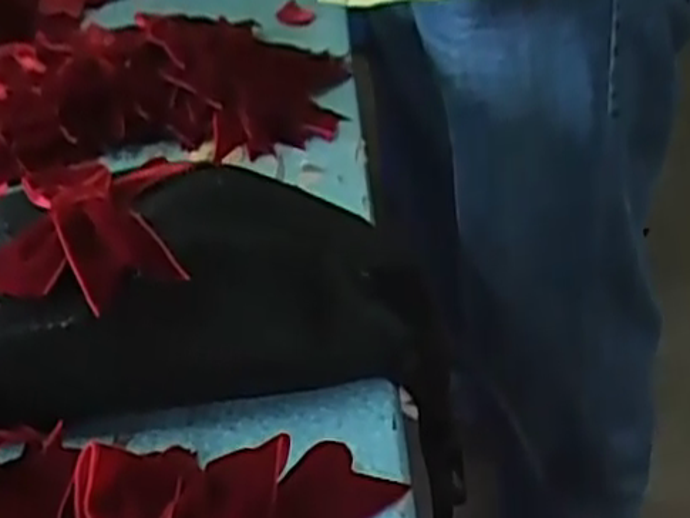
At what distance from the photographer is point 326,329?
0.471m

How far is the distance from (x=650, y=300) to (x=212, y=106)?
19.30 inches

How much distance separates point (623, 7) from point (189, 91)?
0.336m

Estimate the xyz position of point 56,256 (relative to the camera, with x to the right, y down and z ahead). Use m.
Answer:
(-0.121, -0.001, 0.405)

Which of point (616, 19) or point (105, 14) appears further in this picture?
point (105, 14)

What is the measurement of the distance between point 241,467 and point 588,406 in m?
0.625

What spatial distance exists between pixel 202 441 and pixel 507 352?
0.428 meters

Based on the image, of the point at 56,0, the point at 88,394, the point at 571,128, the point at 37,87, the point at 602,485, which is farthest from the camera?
the point at 602,485

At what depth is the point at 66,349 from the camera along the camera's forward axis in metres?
0.410

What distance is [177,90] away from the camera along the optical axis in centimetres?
66.1

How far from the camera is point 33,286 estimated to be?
1.303 ft

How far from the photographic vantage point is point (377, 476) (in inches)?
15.62

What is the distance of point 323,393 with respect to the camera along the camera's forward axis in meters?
0.445

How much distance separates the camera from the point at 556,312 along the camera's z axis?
0.813 m

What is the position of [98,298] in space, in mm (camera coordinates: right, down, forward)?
(-101, 16, 397)

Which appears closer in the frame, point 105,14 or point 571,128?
point 571,128

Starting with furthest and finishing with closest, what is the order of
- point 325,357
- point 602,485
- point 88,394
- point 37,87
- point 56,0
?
point 602,485, point 56,0, point 37,87, point 325,357, point 88,394

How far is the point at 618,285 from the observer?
2.851ft

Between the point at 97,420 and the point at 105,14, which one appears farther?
the point at 105,14

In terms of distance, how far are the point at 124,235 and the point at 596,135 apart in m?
0.494

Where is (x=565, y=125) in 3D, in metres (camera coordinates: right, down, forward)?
(0.181, -0.109, 0.777)

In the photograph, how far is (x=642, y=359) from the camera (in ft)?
3.127

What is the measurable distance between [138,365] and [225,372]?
38 millimetres
